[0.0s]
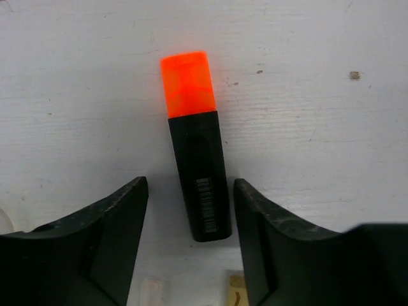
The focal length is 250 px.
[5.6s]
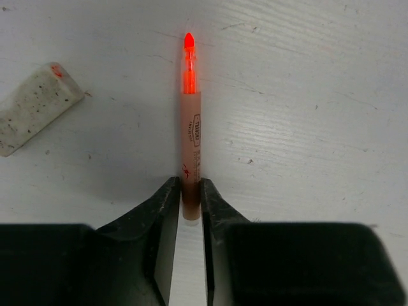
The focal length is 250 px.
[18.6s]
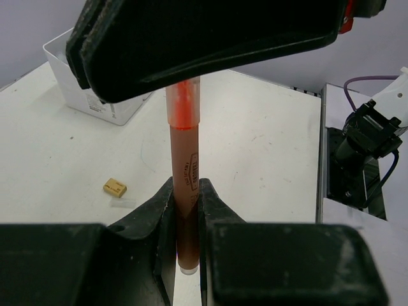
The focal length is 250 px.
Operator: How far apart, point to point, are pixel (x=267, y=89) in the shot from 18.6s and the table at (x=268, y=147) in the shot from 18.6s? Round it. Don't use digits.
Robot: Twenty-one centimetres
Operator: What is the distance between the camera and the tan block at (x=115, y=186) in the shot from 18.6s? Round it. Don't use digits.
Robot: Forty-two centimetres
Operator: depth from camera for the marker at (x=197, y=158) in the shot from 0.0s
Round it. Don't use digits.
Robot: Fourteen centimetres
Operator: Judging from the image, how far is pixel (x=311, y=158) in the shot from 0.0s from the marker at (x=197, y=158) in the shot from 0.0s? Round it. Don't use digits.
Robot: Seven centimetres
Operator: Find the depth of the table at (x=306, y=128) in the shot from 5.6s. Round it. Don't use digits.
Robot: Fourteen centimetres
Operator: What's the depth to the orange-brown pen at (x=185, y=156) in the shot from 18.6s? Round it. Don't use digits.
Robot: Ten centimetres
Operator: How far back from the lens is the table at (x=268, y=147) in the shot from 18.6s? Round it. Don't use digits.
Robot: Fifty-four centimetres
